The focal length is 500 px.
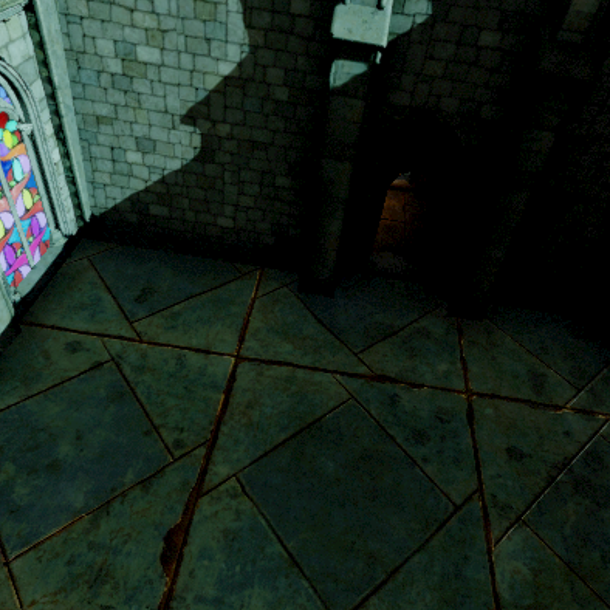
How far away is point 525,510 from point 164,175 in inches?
342

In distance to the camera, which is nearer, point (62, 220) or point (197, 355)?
point (197, 355)

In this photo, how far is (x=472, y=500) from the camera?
7.97 meters

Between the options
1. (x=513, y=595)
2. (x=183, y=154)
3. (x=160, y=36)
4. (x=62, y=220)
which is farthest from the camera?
(x=62, y=220)

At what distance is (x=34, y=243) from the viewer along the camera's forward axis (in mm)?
10169

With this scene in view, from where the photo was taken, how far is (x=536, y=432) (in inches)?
348

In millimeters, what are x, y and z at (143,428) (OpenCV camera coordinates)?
(-2496, 1844, 8292)

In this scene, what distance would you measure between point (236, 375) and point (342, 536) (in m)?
3.09

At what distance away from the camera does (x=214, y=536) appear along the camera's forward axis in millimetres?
7374

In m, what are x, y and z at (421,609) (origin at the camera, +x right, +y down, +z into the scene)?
(1.55, 3.88, 7.01)

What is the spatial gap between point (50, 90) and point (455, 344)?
890 centimetres

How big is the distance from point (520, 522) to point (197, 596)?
469 centimetres

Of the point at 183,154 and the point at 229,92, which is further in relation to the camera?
the point at 183,154

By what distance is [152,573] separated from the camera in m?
7.04

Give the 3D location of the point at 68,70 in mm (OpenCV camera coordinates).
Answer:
(-4233, -4246, 8663)

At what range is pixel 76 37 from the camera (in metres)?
8.24

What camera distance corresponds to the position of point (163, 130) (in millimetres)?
9242

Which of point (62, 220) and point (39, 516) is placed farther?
point (62, 220)

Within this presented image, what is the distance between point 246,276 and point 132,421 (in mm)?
3682

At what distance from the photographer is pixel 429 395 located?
9.14 meters

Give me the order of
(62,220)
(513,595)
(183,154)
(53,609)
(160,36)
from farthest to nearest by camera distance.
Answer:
(62,220) → (183,154) → (160,36) → (513,595) → (53,609)

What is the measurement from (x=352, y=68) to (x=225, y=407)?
232 inches

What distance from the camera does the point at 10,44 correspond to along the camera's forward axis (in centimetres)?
749
